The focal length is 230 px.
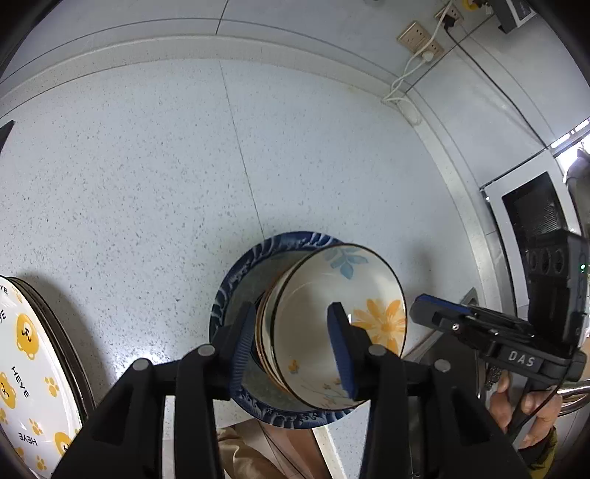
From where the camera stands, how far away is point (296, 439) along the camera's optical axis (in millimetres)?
179

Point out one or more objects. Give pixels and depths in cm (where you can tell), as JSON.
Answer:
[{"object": "cable", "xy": [431, 42]}, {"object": "blue-patterned plate", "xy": [240, 284], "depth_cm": 17.6}]

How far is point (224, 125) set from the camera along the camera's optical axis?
269 mm

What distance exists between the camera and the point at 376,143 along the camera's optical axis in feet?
1.330

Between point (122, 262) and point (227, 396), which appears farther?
point (122, 262)

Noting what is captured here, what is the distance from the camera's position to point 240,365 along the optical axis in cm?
8.2

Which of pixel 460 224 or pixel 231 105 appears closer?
pixel 231 105

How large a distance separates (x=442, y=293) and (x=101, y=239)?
0.517m

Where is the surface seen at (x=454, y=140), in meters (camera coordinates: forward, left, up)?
(0.471, -0.467, 0.311)

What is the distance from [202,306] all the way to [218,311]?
4.8cm

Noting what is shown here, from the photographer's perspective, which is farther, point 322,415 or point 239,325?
point 322,415

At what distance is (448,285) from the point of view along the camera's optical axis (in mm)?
371

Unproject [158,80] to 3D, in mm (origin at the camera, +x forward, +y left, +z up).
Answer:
(249, 222, 280)

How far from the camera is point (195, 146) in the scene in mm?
241

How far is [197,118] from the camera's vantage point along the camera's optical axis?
25.6cm

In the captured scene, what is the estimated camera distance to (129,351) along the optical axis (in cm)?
15.0

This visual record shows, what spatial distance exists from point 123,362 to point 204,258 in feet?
0.434

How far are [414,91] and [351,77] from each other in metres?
0.255
